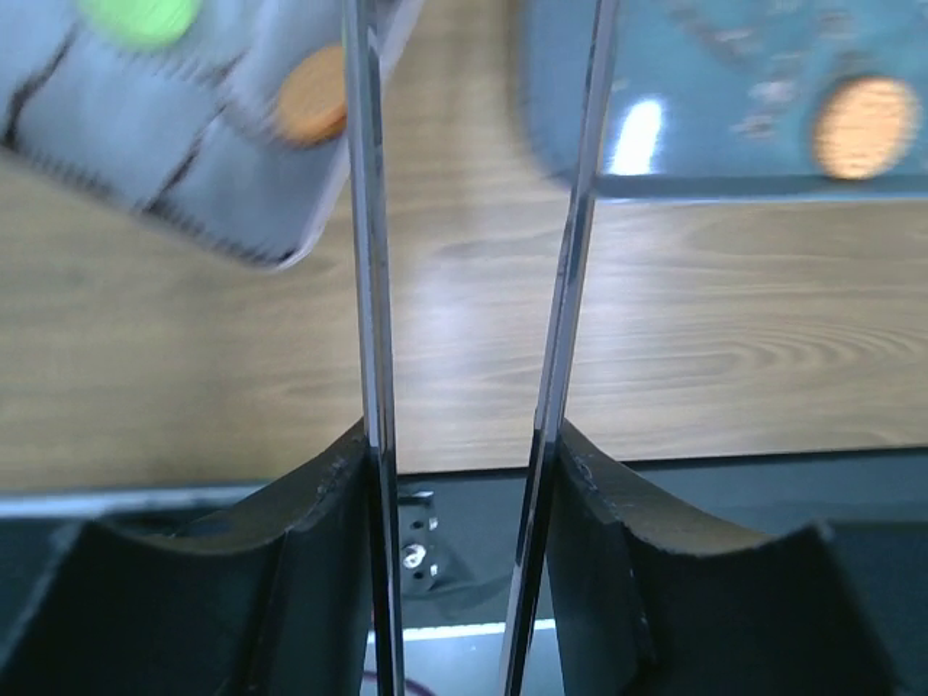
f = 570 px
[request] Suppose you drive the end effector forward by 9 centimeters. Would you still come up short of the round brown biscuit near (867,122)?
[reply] yes
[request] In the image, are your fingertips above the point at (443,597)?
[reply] yes
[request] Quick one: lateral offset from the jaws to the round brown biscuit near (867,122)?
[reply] right by 20.3 centimeters
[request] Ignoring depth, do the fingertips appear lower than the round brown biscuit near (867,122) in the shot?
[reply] yes
